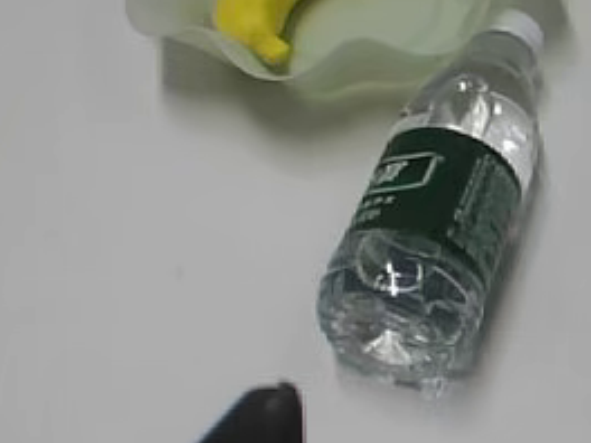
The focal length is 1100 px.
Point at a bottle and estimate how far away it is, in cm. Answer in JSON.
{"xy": [417, 260], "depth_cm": 38.3}
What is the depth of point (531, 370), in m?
0.414
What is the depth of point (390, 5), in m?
0.560
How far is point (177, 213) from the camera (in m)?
0.472
